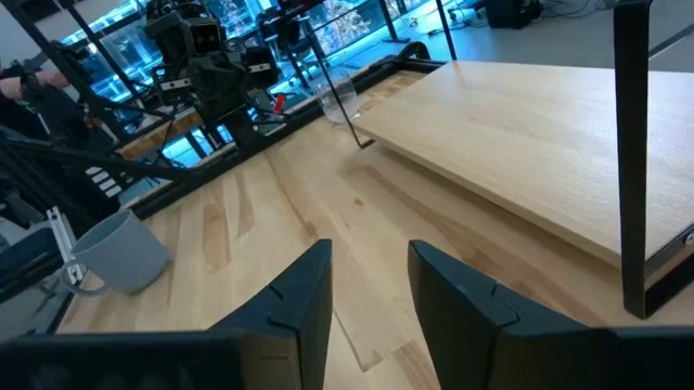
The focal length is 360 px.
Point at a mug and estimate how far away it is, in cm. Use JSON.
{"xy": [119, 249], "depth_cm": 44.8}
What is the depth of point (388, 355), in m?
0.25
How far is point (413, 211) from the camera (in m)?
0.37
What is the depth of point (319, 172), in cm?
54.5
